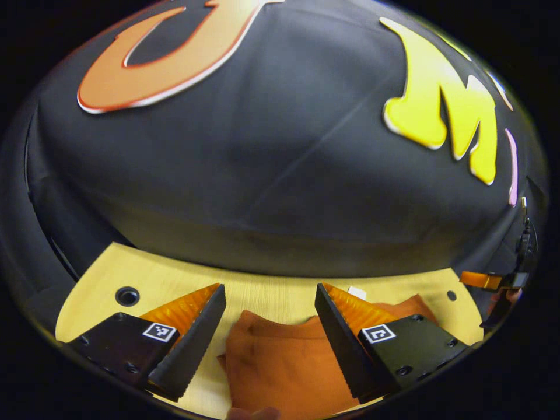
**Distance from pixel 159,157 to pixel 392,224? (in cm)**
approx. 37.5 cm

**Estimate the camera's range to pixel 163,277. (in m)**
approx. 0.295 m

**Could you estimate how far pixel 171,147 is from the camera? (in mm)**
approx. 193 mm

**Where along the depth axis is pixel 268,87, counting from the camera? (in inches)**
approx. 6.7 in

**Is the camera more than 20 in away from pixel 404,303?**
nope

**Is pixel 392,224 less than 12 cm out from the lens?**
nope

